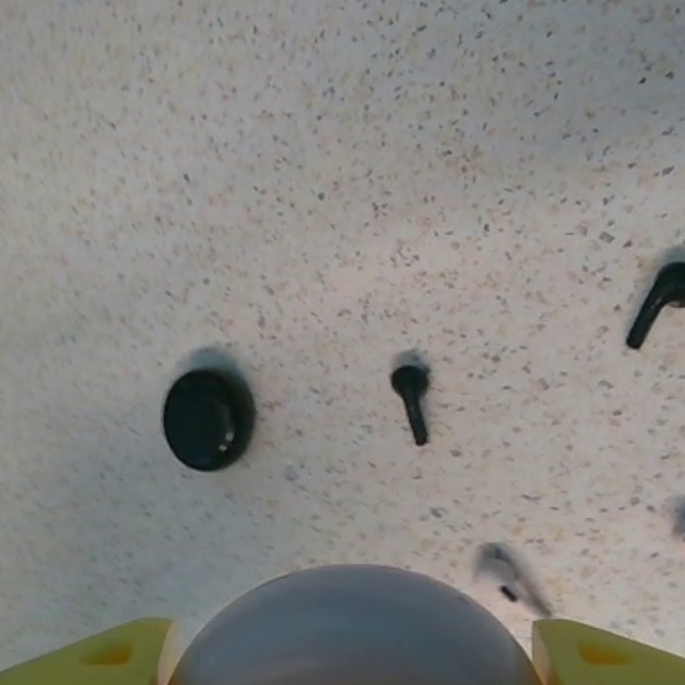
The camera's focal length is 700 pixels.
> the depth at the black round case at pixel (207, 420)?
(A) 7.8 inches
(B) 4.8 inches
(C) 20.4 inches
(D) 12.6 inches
D
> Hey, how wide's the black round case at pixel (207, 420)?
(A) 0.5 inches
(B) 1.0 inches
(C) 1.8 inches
C
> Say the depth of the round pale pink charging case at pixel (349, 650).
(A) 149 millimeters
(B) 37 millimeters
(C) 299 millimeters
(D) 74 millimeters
D
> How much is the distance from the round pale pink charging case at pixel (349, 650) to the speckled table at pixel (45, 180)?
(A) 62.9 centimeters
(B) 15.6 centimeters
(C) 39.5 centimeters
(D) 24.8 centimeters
C
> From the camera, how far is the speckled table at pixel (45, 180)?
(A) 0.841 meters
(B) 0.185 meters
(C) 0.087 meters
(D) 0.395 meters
D
